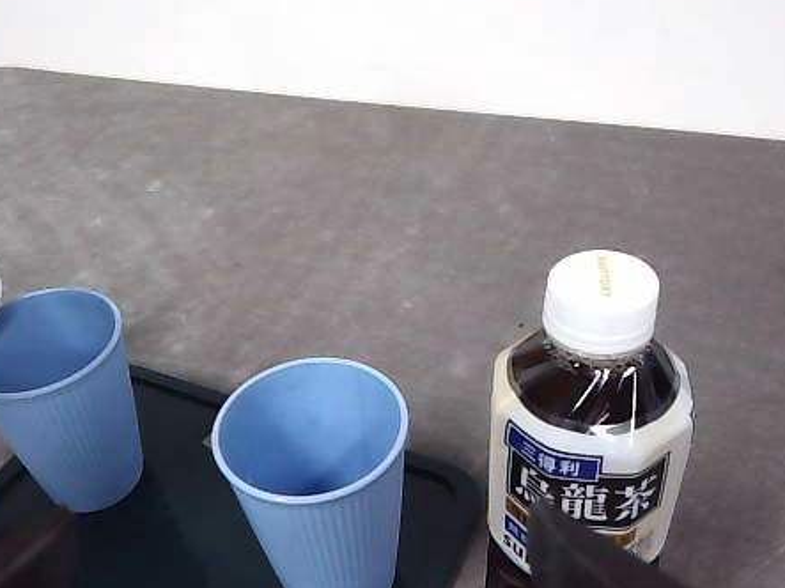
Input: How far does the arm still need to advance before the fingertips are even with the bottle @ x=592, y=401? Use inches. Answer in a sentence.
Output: Measured along the approach axis, the fingertips are short of the bottle @ x=592, y=401 by 4.3 inches.
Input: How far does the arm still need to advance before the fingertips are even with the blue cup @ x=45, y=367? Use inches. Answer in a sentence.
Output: Measured along the approach axis, the fingertips are short of the blue cup @ x=45, y=367 by 11.9 inches.
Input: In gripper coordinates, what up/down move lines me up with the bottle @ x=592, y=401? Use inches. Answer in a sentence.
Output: The up/down move of the end effector in its own frame that lines it up with the bottle @ x=592, y=401 is 1.2 inches down.
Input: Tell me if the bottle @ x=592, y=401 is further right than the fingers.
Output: yes
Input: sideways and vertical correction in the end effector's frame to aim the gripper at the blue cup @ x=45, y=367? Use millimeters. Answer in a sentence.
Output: Aligning the claw with the blue cup @ x=45, y=367 in the gripper frame takes 142 millimeters left and 104 millimeters down.
